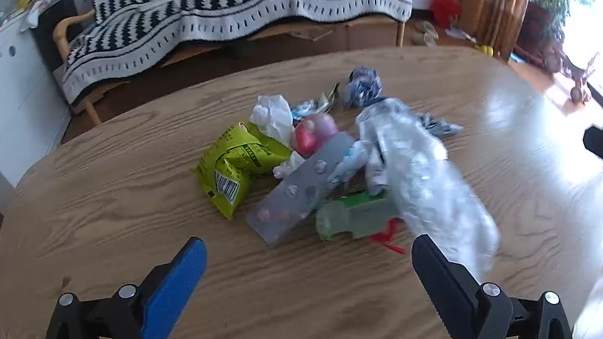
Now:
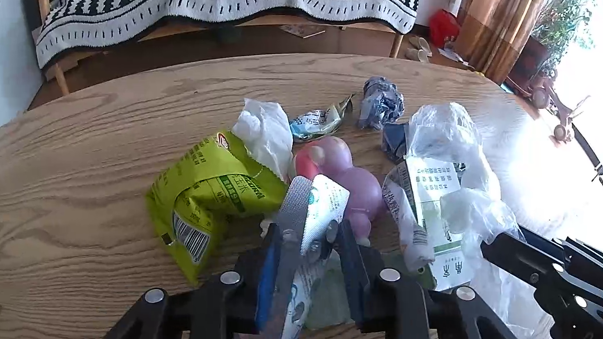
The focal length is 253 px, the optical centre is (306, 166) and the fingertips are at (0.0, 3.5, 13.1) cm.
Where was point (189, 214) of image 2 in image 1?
[224, 169]
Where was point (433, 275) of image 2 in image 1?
[392, 199]
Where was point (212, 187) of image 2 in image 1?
[237, 151]
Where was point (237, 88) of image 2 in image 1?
[252, 93]
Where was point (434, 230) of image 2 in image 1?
[391, 167]
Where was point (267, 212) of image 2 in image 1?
[276, 164]
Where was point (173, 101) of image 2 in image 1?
[204, 110]
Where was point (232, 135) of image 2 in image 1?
[250, 122]
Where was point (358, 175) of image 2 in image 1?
[339, 136]
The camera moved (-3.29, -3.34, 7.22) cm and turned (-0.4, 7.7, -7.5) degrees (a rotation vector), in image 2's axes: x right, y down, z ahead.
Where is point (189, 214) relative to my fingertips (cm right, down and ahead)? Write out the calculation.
Match in image 1: (224, 169)
Lens distortion: small
Without the rotation = (224, 169) rotated by (0.4, -7.7, 7.5) degrees = (185, 154)
Disparity in y = 154 - 214 = -60 px
Pixels from centre = 154 - 166 = -12 px
Depth = (focal length * move down - pixels from centre * move ahead) / disparity = (253 * (-3.34) - (-12) * 7.22) / (-60) = (-845.02 - (-86.64)) / (-60) = -758.38 / (-60) = 12.6 cm
Right of the camera: about -6.4 cm
Down from the camera: about 2.6 cm
Offset = (right, down, depth) - fingertips = (-6.4, 2.6, 12.6) - (0.0, 3.5, 13.1) = (-6.4, -0.9, -0.5) cm
Is that point where the fingertips would close? no
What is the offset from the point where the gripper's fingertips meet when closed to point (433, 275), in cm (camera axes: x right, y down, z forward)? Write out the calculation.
Match in image 1: (392, 199)
Lens distortion: too large to triangulate
Depth by eye: about 13.2 cm
Right of the camera: about 7.8 cm
Down from the camera: about 6.7 cm
Offset = (right, down, depth) - fingertips = (7.8, 6.7, 13.2) - (0.0, 3.5, 13.1) = (7.8, 3.2, 0.1) cm
Is that point where the fingertips would close? no
